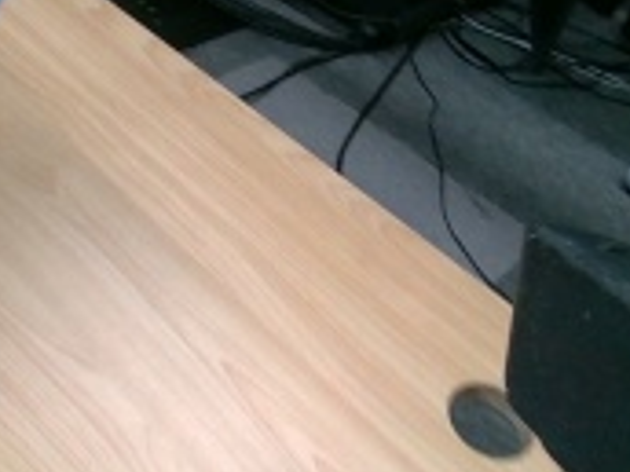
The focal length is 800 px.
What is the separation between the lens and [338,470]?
444 mm

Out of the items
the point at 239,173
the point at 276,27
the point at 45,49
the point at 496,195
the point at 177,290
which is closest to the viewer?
the point at 177,290

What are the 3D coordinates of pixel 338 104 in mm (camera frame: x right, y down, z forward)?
(46, -291, 1784)

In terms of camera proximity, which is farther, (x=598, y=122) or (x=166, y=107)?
(x=598, y=122)

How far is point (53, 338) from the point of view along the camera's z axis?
17.82 inches

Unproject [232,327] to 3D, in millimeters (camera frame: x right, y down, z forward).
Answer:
(-52, 56, 490)

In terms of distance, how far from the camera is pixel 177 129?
0.60 m

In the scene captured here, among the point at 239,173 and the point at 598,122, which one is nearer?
the point at 239,173

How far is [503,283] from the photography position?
1517mm

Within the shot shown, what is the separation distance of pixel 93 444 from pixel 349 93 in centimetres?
148.3

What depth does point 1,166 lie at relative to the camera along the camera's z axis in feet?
1.76

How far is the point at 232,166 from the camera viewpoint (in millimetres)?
589

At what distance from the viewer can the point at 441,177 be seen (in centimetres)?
168.3

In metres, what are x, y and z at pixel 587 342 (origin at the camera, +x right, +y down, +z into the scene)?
(0.028, 0.011, 0.091)

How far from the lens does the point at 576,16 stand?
2.25 m

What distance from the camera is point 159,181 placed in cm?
56.2

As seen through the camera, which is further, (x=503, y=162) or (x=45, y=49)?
(x=503, y=162)

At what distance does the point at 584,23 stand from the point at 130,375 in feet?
6.75

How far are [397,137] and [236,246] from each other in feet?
4.10

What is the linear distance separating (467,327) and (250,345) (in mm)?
143

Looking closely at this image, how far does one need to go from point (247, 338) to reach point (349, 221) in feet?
0.43

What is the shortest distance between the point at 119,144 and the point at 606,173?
56.65 inches

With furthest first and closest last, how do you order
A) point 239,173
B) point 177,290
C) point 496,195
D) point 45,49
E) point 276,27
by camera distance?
point 276,27, point 496,195, point 45,49, point 239,173, point 177,290
